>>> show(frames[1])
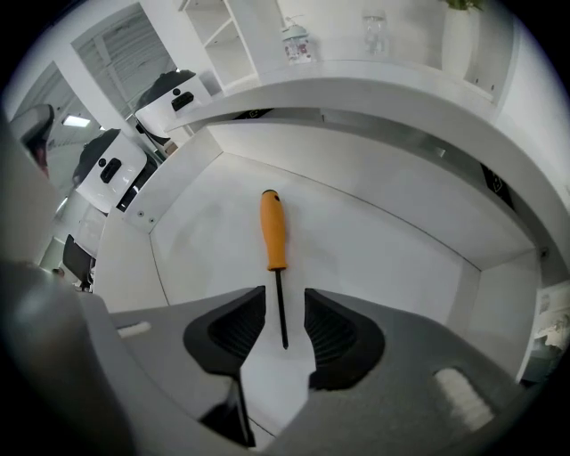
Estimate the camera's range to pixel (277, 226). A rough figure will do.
15 cm
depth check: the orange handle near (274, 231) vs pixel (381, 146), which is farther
the orange handle near (274, 231)
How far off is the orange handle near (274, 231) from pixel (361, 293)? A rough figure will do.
11 cm
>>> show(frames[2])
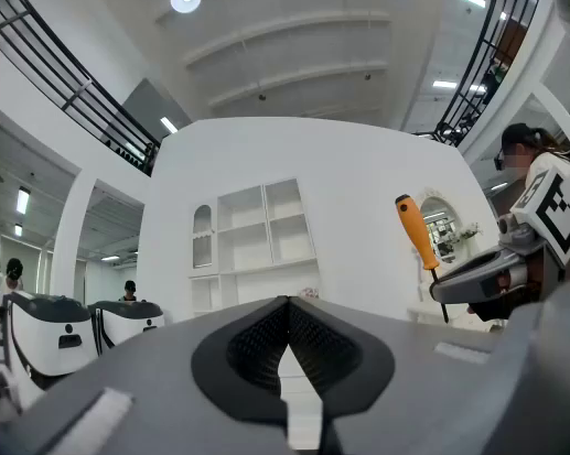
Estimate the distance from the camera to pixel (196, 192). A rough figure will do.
166 cm
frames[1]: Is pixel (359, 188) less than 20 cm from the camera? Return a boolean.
true
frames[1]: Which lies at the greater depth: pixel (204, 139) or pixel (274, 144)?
pixel (204, 139)
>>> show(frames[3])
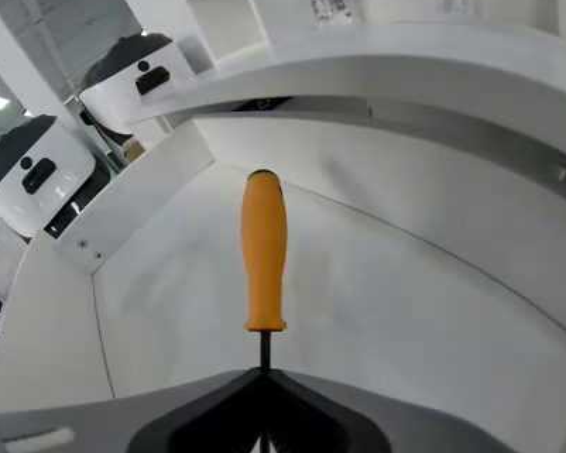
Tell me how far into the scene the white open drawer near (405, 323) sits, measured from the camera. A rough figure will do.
12 cm
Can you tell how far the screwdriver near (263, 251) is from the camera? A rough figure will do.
11 cm
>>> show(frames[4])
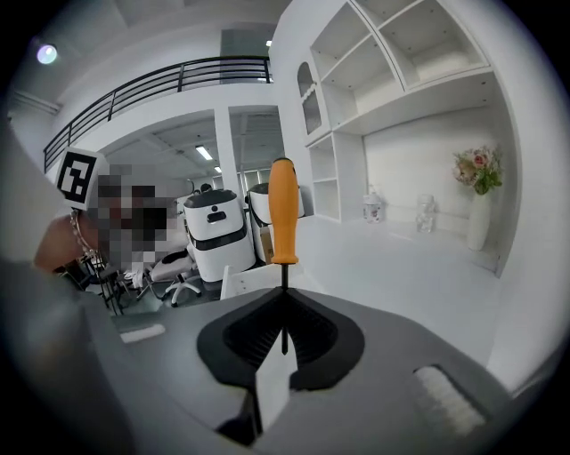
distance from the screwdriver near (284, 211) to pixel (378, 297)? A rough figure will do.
27 cm
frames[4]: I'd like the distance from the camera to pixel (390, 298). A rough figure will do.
21 cm
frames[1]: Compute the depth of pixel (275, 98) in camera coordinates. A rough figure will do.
7 cm
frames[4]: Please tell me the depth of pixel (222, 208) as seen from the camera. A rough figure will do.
111 cm
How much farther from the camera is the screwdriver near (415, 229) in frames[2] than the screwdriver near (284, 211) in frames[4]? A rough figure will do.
5 cm
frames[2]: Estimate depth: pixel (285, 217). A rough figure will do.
115 cm
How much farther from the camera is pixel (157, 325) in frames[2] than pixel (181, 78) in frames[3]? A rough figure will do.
19 cm
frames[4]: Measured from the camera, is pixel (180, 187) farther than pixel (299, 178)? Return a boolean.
false
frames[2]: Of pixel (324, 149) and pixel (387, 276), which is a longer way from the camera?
pixel (324, 149)
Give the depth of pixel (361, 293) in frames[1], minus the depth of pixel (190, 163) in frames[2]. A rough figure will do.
-173 cm
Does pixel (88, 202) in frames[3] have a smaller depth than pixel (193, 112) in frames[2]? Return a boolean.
true
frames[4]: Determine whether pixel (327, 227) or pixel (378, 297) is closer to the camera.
pixel (378, 297)
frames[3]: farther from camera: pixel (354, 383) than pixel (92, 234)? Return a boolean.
false
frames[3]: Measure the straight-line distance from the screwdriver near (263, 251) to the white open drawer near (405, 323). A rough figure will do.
10 cm
